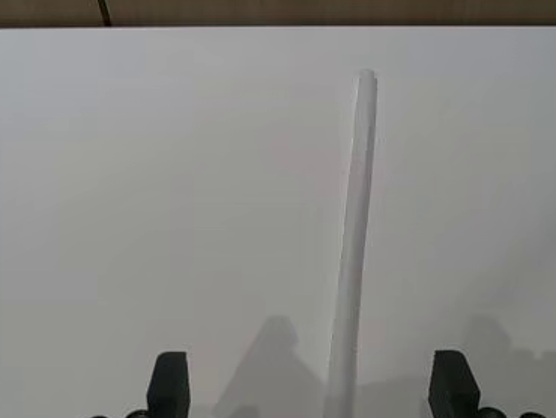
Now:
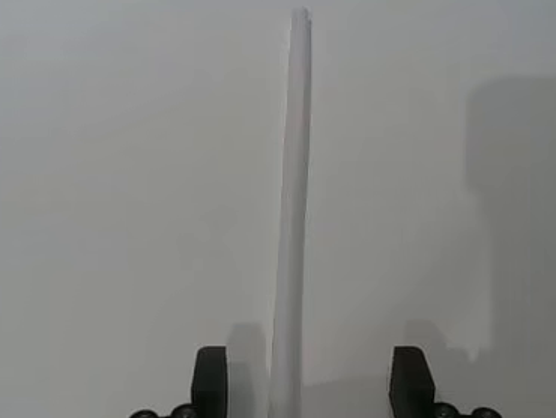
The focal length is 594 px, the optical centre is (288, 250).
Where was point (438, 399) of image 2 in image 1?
[483, 404]
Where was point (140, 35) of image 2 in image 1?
[228, 92]
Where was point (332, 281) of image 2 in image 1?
[388, 297]
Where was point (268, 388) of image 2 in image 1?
[326, 385]
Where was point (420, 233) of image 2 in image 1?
[470, 258]
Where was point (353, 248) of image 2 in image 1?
[408, 269]
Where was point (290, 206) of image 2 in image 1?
[352, 232]
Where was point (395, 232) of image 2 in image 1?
[448, 256]
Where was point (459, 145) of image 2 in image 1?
[510, 181]
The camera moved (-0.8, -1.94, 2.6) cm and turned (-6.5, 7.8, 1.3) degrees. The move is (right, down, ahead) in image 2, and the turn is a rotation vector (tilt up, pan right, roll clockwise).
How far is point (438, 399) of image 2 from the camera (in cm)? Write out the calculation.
Match in image 1: (483, 404)
Lens distortion: small
Without the rotation = (483, 404) rotated by (6.5, -7.8, -1.3) degrees = (396, 327)
Shift in y = 327 − 399 = -72 px
Pixels from centre = 327 − 250 = 77 px
Depth = (focal length × move down − pixels from centre × move ahead) ÷ shift = (594 × (-1.94) − 77 × 2.6) ÷ (-72) = (-1152.36 − 200.2) ÷ (-72) = -1352.56 ÷ (-72) = 18.8 cm
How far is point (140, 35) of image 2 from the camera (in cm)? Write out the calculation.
Match in image 1: (228, 92)
Lens distortion: small
Without the rotation = (228, 92) rotated by (6.5, -7.8, -1.3) degrees = (136, 15)
Shift in y = 15 − 35 = -20 px
Pixels from centre = 15 − 250 = -235 px
Depth = (focal length × move down − pixels from centre × move ahead) ÷ shift = (594 × (-1.94) − (-235) × 2.6) ÷ (-20) = (-1152.36 − (-611)) ÷ (-20) = -541.36 ÷ (-20) = 27.1 cm
